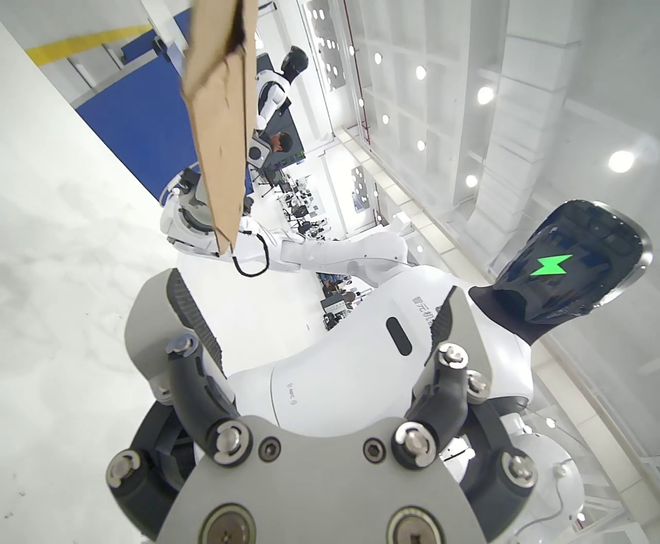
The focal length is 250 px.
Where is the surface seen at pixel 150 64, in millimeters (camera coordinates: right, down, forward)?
(-585, -731, 780)

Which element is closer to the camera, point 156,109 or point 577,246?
point 577,246

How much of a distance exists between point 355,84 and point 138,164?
6.655m

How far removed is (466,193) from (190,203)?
567.8 cm

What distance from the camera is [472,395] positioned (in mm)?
80

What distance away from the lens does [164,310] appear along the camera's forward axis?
0.090 metres

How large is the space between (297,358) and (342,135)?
6.984 metres

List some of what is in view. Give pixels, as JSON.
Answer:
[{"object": "carton", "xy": [219, 119]}]

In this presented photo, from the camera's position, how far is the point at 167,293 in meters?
0.095

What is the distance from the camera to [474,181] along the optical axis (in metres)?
4.646

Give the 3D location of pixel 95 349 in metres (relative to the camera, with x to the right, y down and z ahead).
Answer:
(-0.324, 0.102, 0.335)

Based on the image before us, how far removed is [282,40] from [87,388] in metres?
6.946

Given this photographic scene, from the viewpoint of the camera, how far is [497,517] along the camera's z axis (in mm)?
55

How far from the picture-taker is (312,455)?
0.057 metres

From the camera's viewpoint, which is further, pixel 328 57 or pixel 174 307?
pixel 328 57

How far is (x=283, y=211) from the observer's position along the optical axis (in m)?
5.749

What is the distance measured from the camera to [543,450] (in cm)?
30.6

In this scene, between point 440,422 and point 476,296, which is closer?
point 440,422
